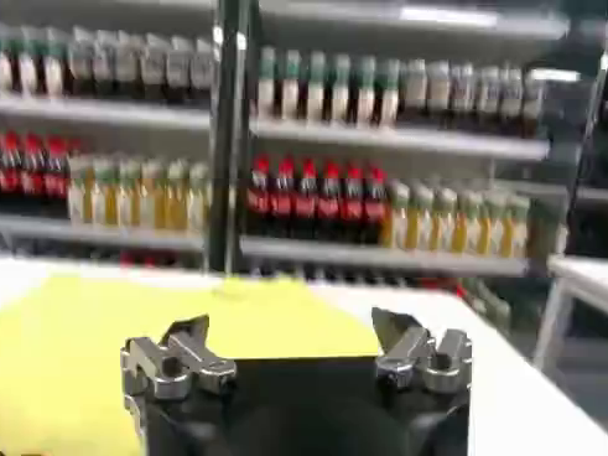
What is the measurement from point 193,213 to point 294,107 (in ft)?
1.28

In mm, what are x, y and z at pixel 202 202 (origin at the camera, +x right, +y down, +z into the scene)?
(-266, -66, 1059)

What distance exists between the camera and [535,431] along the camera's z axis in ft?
1.16

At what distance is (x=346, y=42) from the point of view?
46.44 inches

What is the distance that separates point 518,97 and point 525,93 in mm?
29

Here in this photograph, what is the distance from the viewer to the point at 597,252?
218.6 centimetres

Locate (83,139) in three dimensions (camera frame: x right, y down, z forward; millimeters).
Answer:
(-624, -250, 1127)

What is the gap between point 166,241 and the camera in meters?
1.03

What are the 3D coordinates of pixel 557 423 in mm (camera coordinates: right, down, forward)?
(224, 173, 368)

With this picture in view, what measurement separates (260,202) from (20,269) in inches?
25.56

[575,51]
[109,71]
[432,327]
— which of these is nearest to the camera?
[432,327]

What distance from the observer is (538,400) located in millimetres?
395

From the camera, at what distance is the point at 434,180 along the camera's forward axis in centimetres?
124.2

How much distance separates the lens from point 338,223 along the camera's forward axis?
111.7 cm

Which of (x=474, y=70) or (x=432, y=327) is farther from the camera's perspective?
(x=474, y=70)

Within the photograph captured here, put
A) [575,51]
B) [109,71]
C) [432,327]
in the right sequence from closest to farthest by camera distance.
[432,327] < [109,71] < [575,51]

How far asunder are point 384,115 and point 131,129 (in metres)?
0.71

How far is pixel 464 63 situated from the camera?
1.23 m

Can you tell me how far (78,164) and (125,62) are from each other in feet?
0.95

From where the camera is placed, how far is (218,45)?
101.7cm

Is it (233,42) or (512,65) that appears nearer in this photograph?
(233,42)

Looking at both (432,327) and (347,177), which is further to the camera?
(347,177)

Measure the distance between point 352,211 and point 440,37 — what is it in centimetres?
53.1
